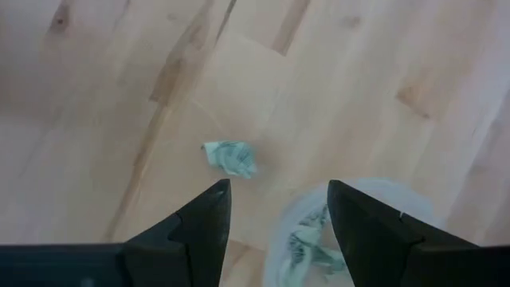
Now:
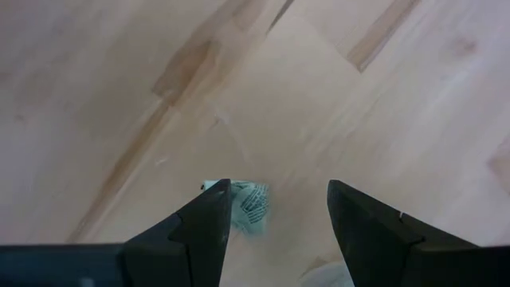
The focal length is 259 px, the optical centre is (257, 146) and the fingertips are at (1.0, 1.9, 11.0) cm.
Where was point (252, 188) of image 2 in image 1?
[242, 145]
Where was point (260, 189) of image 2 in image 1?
[247, 145]
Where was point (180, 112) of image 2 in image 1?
[171, 110]
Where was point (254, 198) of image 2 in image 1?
[245, 151]
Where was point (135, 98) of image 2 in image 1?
[140, 106]
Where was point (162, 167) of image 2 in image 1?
[168, 148]
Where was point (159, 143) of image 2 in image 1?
[163, 132]
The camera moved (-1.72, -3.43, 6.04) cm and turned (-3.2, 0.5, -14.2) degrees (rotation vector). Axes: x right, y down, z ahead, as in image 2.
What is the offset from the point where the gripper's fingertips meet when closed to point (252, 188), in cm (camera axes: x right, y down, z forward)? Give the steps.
Match in image 1: (242, 145)
Lens distortion: small
Without the rotation = (242, 145) rotated by (3.2, -0.5, 14.2) degrees = (242, 127)
Disparity in y = 127 - 188 = -61 px
Pixels from centre = 127 - 146 = -19 px
Depth = (focal length · move down - pixels from centre · move ahead) / disparity = (259 · (-3.43) - (-19) · 6.04) / (-61) = (-888.37 - (-114.76)) / (-61) = -773.61 / (-61) = 12.7 cm
Right of the camera = (x - centre x) · depth / focal length = (252 - 257) · 12.7 / 259 = -0.2 cm
Down from the camera = (y - centre y) · depth / focal length = (188 - 146) · 12.7 / 259 = 2.1 cm
From the fingertips = (right, down, depth) - fingertips = (-0.2, 2.1, 12.7) - (1.0, 1.9, 11.0) = (-1.2, 0.2, 1.7) cm
Between the fingers? no
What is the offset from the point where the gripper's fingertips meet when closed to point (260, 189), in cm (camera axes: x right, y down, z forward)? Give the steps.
Match in image 1: (247, 145)
Lens distortion: small
Without the rotation = (247, 145) rotated by (3.2, -0.5, 14.2) degrees = (247, 128)
Disparity in y = 128 - 189 = -61 px
Pixels from centre = 128 - 146 = -18 px
Depth = (focal length · move down - pixels from centre · move ahead) / disparity = (259 · (-3.43) - (-18) · 6.04) / (-61) = (-888.37 - (-108.72)) / (-61) = -779.65 / (-61) = 12.8 cm
Right of the camera = (x - centre x) · depth / focal length = (260 - 257) · 12.8 / 259 = 0.1 cm
Down from the camera = (y - centre y) · depth / focal length = (189 - 146) · 12.8 / 259 = 2.1 cm
From the fingertips = (right, down, depth) - fingertips = (0.1, 2.1, 12.8) - (1.0, 1.9, 11.0) = (-0.9, 0.2, 1.8) cm
Between the fingers? no
